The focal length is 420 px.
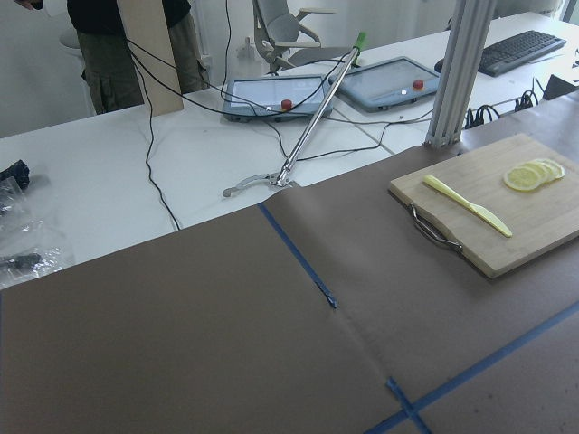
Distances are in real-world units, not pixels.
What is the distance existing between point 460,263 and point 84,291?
533 millimetres

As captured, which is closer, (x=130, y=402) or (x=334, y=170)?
(x=130, y=402)

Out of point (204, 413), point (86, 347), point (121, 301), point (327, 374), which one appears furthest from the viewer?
point (121, 301)

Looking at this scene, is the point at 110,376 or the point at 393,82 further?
the point at 393,82

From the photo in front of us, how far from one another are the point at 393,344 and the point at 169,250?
1.146 feet

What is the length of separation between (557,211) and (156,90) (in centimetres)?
96.4

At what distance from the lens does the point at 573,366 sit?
1.592 feet

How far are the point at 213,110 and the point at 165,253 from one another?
0.653 metres

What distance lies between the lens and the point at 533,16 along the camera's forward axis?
1717 mm

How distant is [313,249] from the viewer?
0.634 m

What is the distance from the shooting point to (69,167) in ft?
3.247

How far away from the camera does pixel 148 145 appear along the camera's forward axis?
105.6cm

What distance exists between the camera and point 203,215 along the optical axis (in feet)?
2.806

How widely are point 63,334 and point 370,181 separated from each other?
53.0 centimetres

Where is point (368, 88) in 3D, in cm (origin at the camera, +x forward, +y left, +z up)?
(120.6, -22.6, 37.7)

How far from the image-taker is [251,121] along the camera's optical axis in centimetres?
112.9

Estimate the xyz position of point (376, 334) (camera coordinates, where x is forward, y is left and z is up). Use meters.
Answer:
(0.522, -0.108, -0.144)

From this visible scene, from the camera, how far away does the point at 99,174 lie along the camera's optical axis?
0.968 metres

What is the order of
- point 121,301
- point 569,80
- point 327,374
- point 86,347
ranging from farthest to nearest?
1. point 569,80
2. point 121,301
3. point 86,347
4. point 327,374

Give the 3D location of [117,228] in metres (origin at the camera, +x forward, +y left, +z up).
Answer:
(0.833, 0.342, -0.018)

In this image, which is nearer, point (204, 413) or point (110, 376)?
point (204, 413)

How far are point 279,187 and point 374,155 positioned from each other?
0.820 feet

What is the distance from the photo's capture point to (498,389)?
46.7cm
